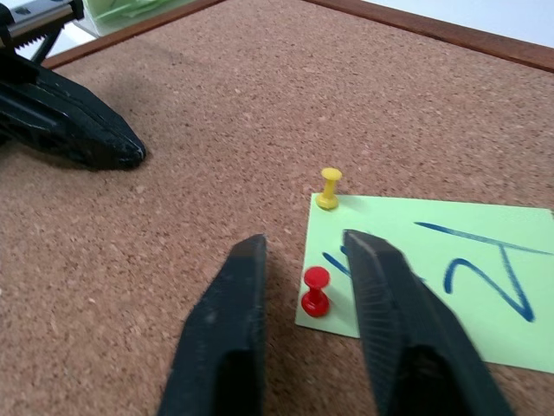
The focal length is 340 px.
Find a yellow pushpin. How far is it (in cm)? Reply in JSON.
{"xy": [329, 189], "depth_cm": 11.6}
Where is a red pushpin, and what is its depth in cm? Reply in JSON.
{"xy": [314, 291], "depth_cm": 9.1}
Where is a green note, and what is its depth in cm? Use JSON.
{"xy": [450, 273], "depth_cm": 9.8}
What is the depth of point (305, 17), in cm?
23.4
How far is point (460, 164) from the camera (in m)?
0.127
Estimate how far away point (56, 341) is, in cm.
9.9
